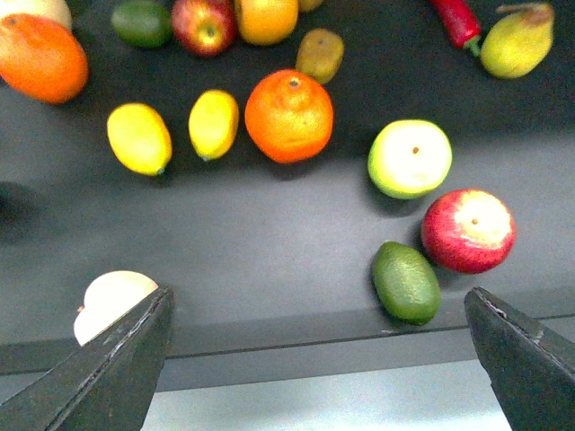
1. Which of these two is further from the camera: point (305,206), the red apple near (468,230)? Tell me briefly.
Point (305,206) is further away.
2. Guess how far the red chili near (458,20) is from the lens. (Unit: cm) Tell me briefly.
Approximately 47.0 cm.
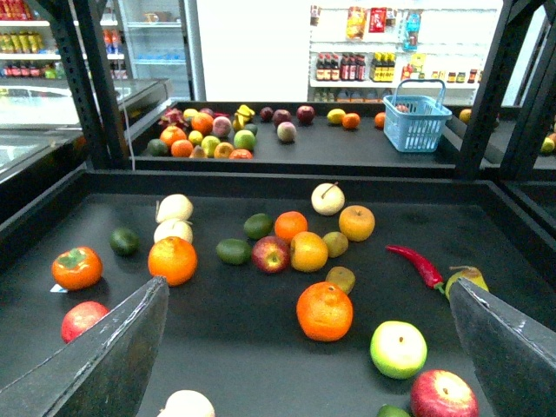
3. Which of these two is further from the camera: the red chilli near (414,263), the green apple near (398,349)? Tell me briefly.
The red chilli is further away.
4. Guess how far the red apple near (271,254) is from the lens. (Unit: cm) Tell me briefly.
Approximately 71.6 cm.
